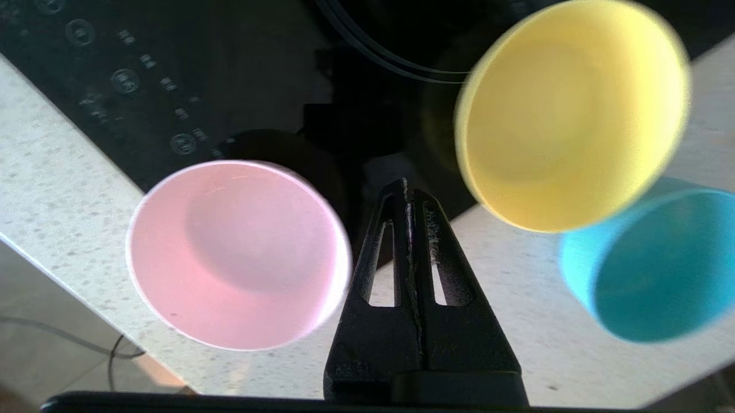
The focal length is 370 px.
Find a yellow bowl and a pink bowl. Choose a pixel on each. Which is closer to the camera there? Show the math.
Yellow bowl: pixel (571, 111), depth: about 22.6 cm
Pink bowl: pixel (238, 255), depth: about 26.2 cm
Depths: 22.6 < 26.2
Closer to the camera: yellow bowl
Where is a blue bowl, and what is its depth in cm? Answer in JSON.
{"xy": [654, 269], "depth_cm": 27.9}
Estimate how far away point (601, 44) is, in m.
0.203
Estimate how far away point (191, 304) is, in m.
0.241
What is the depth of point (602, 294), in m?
0.283
